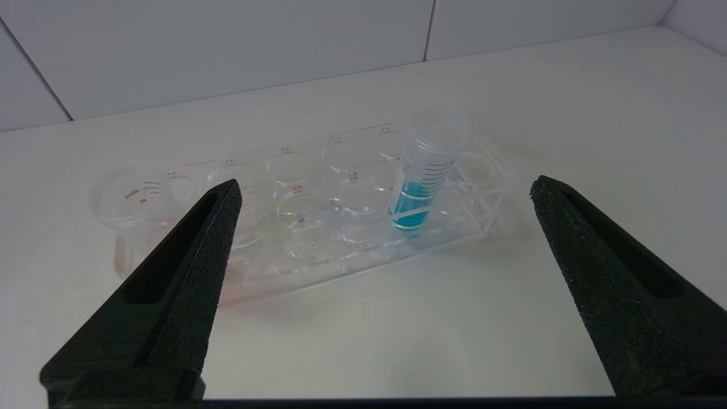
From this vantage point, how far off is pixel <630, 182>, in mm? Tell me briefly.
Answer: Pixel <630, 182> has a depth from the camera of 347 millimetres.
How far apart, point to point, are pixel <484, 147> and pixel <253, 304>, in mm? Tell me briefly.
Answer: Pixel <484, 147> and pixel <253, 304> are 263 millimetres apart.
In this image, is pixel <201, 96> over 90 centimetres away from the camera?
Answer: No
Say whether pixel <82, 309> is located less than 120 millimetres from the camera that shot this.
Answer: No
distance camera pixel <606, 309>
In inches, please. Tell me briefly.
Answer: From where the picture was taken, pixel <606, 309> is about 3.2 inches away.
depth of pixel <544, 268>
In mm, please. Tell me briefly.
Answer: The distance between the lens and pixel <544, 268> is 284 millimetres.
